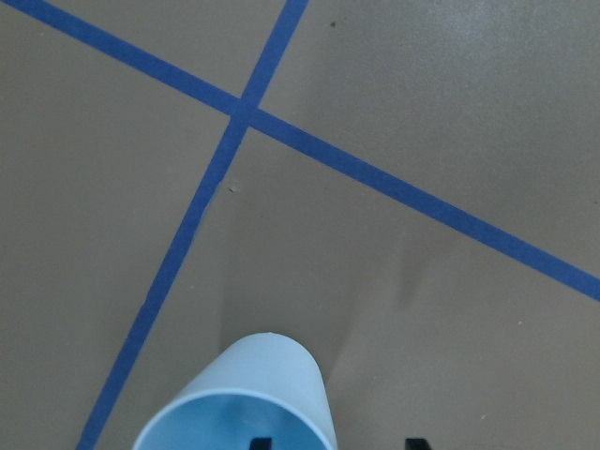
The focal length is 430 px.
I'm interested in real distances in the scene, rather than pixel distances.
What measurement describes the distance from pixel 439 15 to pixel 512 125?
63 millimetres

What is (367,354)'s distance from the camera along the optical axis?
0.23 meters

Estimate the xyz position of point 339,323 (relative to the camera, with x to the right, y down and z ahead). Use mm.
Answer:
(21, 52, 226)

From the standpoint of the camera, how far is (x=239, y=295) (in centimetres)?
22.8

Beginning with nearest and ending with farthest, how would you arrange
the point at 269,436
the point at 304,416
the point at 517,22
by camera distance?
1. the point at 304,416
2. the point at 517,22
3. the point at 269,436

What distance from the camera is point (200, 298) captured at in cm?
23.0

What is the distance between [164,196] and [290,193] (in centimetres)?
6.6

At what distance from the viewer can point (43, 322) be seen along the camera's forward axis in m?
0.24

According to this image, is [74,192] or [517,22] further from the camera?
[74,192]

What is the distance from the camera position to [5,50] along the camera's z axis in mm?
223

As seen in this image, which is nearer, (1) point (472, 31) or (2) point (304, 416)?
(2) point (304, 416)

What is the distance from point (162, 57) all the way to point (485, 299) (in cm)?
20.4

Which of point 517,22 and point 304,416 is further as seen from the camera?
point 517,22

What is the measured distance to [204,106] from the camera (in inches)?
8.63

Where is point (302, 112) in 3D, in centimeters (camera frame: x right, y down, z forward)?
(0.1, -5.6, 21.6)

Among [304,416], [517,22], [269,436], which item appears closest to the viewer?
[304,416]

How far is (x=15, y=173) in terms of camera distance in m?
0.23

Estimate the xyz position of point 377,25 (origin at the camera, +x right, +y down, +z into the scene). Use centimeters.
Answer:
(3.7, -9.6, 20.9)

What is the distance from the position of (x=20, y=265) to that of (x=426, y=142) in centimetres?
22.5

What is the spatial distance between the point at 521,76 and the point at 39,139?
0.805ft

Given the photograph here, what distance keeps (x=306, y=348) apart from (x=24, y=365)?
0.16 metres

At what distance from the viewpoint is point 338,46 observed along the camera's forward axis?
21.1cm

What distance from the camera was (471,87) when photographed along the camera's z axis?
209 millimetres
